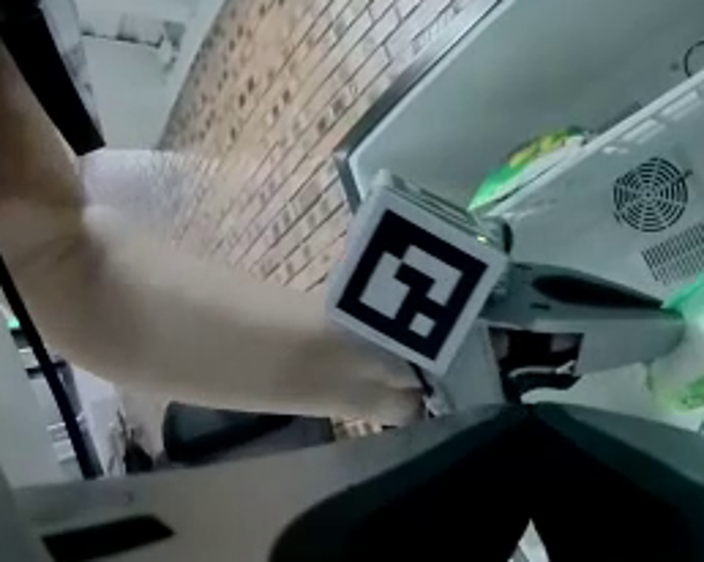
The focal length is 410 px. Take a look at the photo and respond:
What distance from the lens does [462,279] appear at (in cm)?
16.9

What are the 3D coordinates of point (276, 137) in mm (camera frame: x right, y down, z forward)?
(-232, -399, 1208)

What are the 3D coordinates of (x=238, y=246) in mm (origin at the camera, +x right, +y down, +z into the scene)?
(-390, -109, 1514)

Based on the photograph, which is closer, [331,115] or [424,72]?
[424,72]

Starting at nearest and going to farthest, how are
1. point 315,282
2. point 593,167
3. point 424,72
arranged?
point 593,167, point 424,72, point 315,282

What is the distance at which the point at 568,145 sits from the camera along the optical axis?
263 millimetres

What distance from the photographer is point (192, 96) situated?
1.771 metres

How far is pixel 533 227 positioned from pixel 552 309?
11.14 inches

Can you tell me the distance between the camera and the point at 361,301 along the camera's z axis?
0.614 ft

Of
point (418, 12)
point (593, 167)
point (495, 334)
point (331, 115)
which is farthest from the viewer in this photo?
point (331, 115)

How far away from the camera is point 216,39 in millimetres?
1531

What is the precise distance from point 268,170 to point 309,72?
0.330 metres

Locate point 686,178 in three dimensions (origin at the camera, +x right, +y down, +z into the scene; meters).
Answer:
(0.314, -0.090, 0.296)

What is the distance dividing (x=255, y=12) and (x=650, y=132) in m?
1.405

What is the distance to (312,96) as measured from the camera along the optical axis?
104.4cm

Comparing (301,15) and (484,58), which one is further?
(301,15)

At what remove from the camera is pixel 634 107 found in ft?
1.080

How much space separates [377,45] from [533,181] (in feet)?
2.307

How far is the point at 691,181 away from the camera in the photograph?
0.959ft

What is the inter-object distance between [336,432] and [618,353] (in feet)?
3.676

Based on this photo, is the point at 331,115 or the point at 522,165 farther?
the point at 331,115

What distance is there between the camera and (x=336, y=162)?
42.4cm

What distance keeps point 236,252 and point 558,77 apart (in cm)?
135.6
